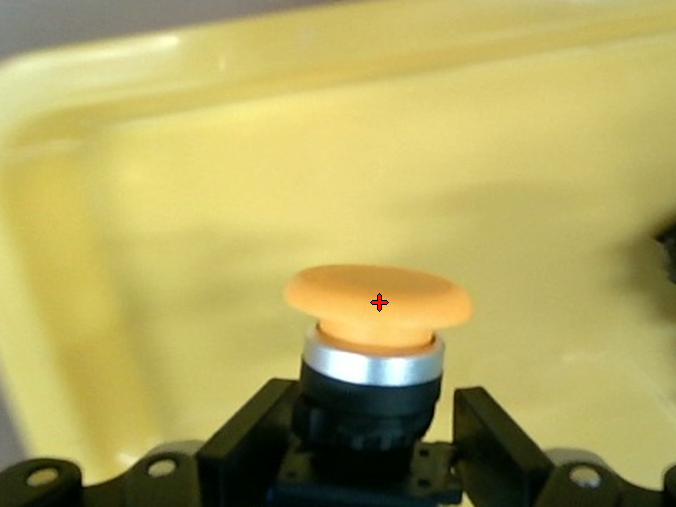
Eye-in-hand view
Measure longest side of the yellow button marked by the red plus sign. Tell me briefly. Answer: About 39 millimeters, I think.
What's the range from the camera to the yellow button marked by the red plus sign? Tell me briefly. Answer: Maybe 130 millimeters.
